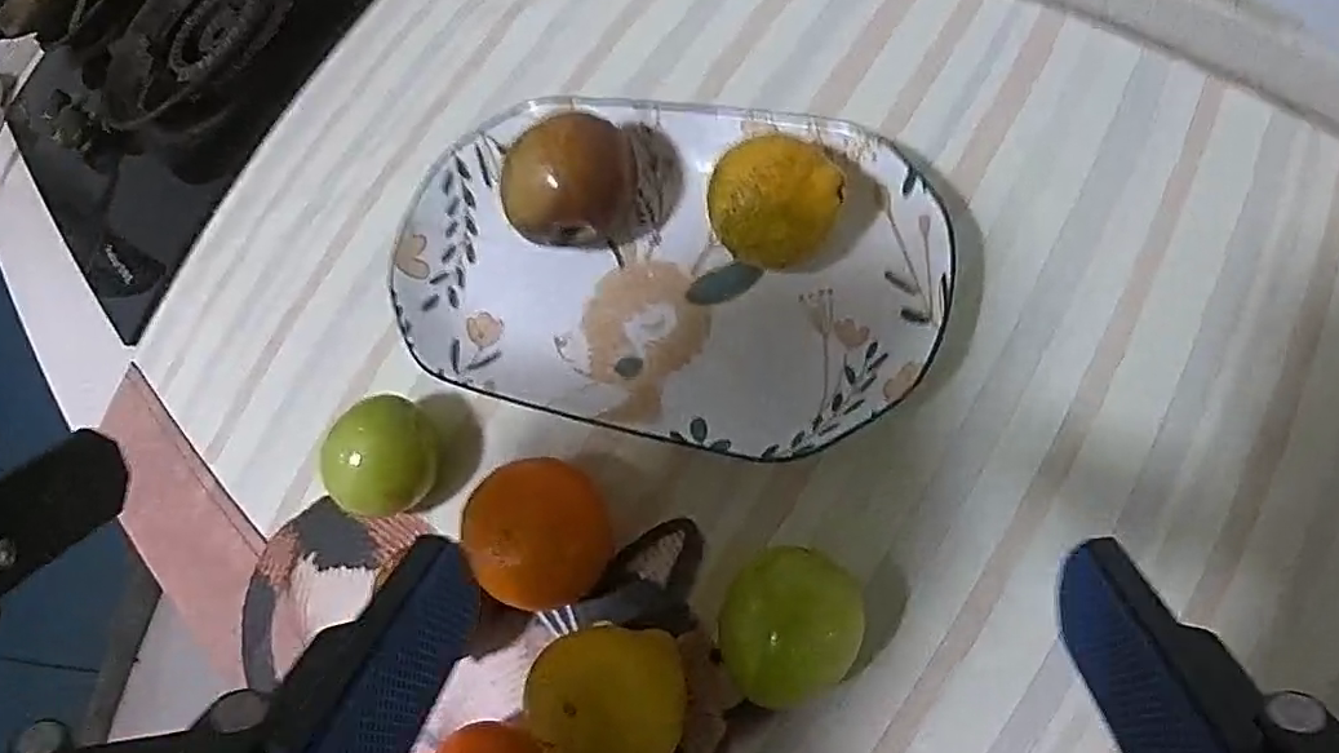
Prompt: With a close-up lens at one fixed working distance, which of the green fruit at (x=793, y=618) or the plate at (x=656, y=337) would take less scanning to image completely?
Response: The green fruit

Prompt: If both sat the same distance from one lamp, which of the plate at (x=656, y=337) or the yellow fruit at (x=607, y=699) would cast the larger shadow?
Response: The plate

